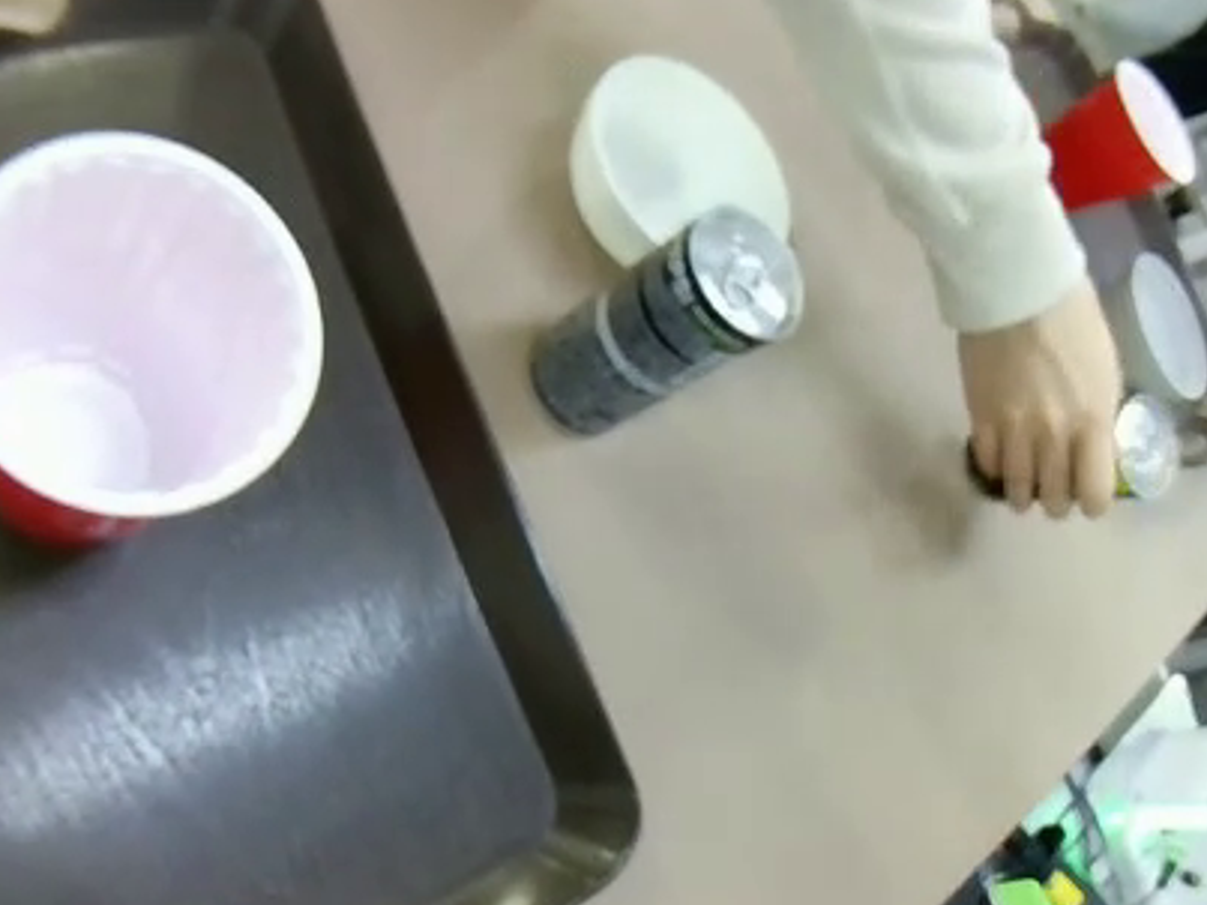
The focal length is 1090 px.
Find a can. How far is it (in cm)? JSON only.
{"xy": [708, 298], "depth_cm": 36.1}
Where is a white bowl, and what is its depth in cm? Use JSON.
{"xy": [669, 148], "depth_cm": 46.5}
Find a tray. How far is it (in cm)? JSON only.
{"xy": [76, 804], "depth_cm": 29.7}
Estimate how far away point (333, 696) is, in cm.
36.0
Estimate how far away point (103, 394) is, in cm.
32.9
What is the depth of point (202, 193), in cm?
26.0
